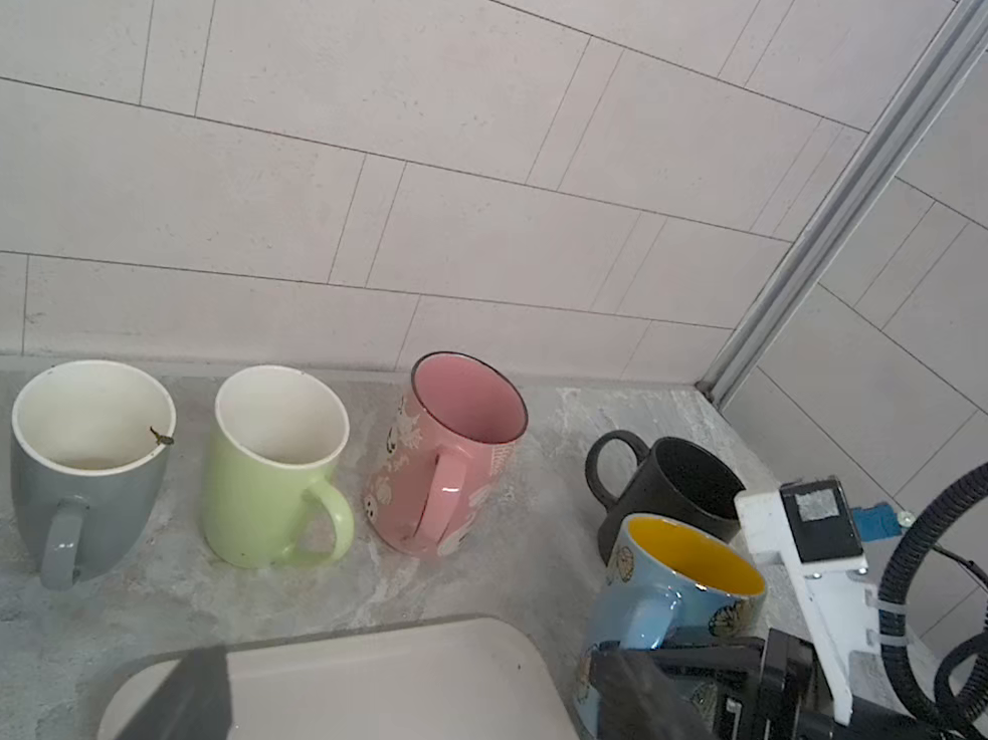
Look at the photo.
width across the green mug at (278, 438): 7.7 centimeters
